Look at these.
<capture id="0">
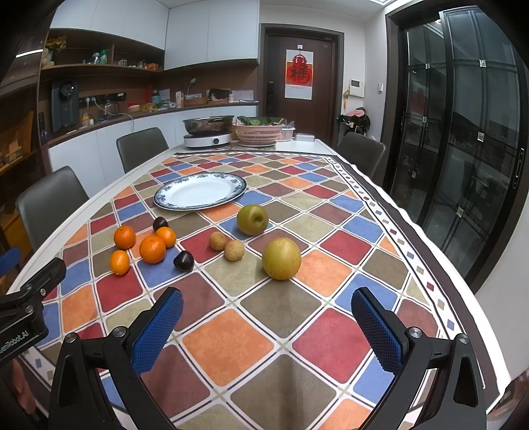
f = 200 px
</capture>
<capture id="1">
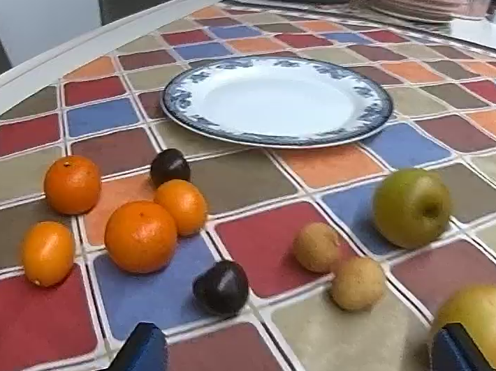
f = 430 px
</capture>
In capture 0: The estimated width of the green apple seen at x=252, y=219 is 49 millimeters.
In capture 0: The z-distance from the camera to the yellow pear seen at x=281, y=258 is 225 millimeters.
